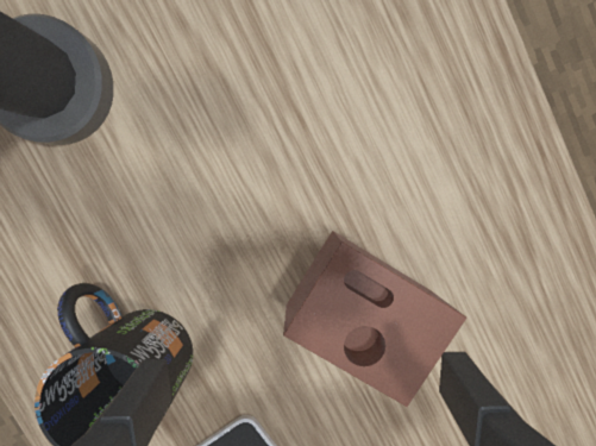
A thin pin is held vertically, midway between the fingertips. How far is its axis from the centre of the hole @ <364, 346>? 5.6 cm
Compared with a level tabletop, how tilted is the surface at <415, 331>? 0 degrees
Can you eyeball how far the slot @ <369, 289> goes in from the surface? 1.5 cm
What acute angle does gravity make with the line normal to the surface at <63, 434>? 90 degrees
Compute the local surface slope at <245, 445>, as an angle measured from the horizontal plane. 0 degrees
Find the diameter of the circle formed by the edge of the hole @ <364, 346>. 2.8 cm
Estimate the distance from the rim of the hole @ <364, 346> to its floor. 2.3 cm
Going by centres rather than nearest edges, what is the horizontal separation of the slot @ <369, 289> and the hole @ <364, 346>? 3.8 cm
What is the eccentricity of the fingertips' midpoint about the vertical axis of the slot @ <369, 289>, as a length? 4.3 cm
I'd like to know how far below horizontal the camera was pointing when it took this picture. 85 degrees
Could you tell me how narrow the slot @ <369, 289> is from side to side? 1.3 cm
